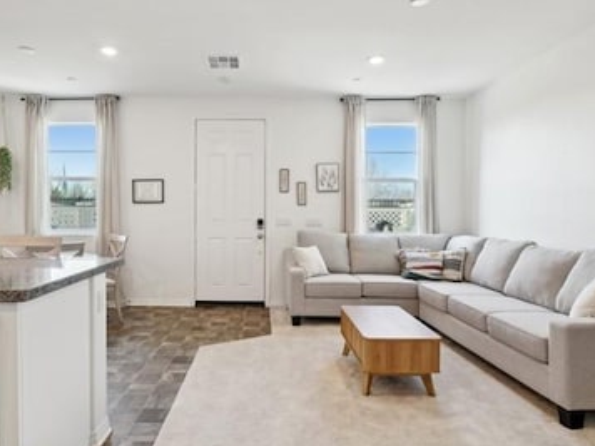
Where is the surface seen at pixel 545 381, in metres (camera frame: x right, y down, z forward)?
(1.46, 0.94, 2.66)

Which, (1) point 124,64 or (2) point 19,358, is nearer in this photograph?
(2) point 19,358

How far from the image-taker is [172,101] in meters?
5.25

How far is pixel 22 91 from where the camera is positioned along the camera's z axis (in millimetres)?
4847

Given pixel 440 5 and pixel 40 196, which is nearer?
pixel 440 5

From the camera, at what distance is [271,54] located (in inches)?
150

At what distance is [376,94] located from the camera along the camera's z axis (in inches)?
210

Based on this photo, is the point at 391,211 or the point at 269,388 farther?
the point at 391,211

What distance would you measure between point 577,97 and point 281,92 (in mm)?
2988

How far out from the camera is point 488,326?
128 inches

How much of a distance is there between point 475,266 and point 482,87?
2180 mm

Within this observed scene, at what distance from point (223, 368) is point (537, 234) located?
3202 millimetres

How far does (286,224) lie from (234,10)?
118 inches

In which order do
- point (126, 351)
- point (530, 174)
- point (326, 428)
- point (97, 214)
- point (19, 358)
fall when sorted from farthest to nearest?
1. point (97, 214)
2. point (530, 174)
3. point (126, 351)
4. point (326, 428)
5. point (19, 358)

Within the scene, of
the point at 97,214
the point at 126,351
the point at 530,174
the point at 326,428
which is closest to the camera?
the point at 326,428

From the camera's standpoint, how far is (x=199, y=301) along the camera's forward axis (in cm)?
541

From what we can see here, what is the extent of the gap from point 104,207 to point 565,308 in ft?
15.7

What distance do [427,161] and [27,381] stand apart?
4993 millimetres

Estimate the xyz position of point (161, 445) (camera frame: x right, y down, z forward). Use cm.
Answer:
(-72, 115, 217)

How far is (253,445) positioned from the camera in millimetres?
2189

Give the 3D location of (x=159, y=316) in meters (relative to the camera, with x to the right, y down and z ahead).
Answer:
(-1.63, 1.08, 4.80)

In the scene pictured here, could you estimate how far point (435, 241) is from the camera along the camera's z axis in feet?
17.2

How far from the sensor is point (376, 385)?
3.00m
